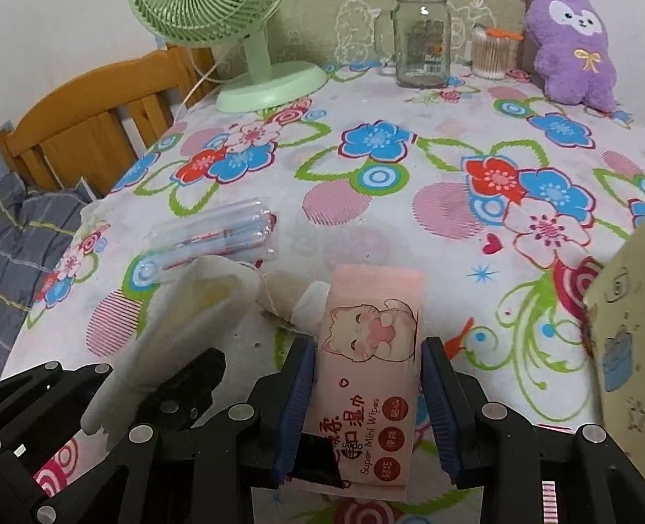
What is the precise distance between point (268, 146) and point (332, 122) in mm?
78

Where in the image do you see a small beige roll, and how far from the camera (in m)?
(287, 292), 0.190 m

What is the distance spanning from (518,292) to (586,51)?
39.8 cm

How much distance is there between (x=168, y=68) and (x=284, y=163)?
1.439 ft

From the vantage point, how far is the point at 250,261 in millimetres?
230

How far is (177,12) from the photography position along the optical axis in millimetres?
288

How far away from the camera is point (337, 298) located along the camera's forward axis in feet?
0.44

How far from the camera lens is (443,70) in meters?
0.37

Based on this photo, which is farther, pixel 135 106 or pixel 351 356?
pixel 135 106

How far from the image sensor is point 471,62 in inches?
17.97

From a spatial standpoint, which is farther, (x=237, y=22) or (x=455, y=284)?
(x=237, y=22)

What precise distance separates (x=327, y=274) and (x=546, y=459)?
16.8 cm

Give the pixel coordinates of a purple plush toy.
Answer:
(573, 50)

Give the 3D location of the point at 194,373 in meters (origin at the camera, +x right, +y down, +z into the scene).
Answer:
(-0.044, 0.037, 0.105)

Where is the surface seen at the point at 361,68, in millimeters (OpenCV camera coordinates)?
(54, -314, 486)

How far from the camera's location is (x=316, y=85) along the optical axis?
44.0 cm

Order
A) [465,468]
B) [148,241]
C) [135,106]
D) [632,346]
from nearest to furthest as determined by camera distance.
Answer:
[465,468]
[632,346]
[148,241]
[135,106]

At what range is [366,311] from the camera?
12.8 cm

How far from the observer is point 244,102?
0.42 metres
